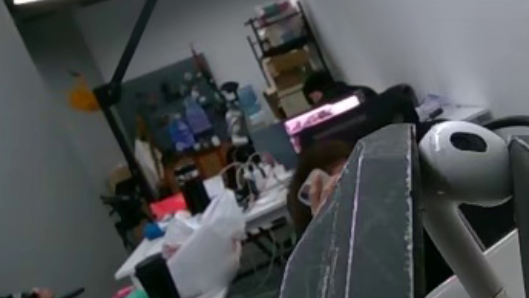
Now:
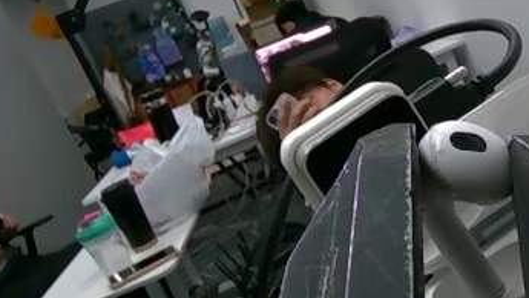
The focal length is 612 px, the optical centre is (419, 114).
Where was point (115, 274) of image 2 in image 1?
out of view
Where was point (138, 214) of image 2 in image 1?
[170, 288]
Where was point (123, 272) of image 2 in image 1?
out of view
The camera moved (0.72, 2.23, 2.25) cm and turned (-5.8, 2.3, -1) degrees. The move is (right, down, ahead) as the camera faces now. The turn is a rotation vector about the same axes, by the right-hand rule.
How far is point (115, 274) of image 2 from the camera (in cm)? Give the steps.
Same point in image 1: out of view, so can't triangulate
Depth ≈ 142.3 cm
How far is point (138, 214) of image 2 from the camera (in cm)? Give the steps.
Same point in image 1: (170, 288)
Lens distortion: small
Without the rotation = (170, 288) rotated by (5.8, -2.3, 1) degrees = (145, 221)
Shift in x = 145 − 138 = 7 px, too small to triangulate
Depth ≈ 147.4 cm
